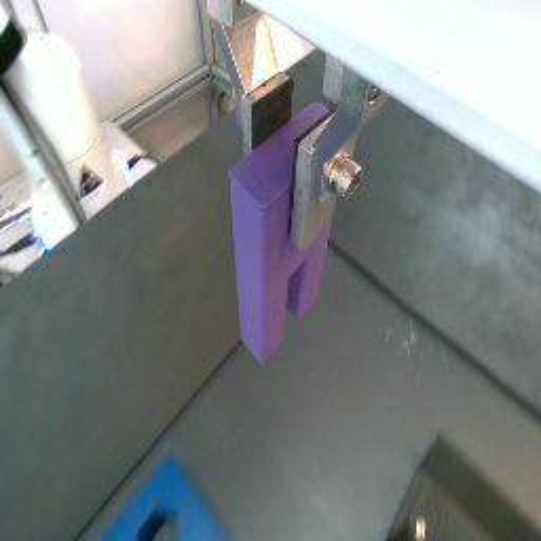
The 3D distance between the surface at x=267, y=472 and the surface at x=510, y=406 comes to 32.1 centimeters.
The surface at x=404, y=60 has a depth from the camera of 6.6 centimeters.
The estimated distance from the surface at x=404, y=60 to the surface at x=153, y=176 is 37.7 centimeters.
